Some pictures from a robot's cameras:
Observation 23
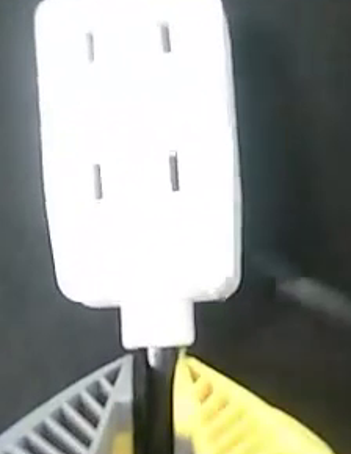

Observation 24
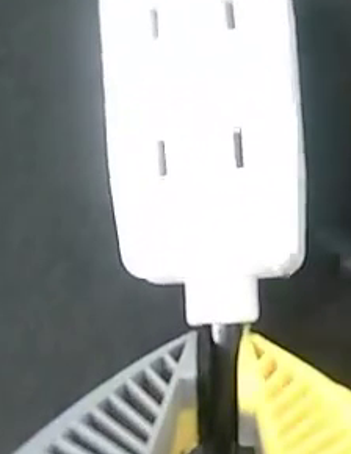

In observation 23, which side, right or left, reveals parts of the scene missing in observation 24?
Right

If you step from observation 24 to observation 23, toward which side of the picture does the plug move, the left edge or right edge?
Left edge

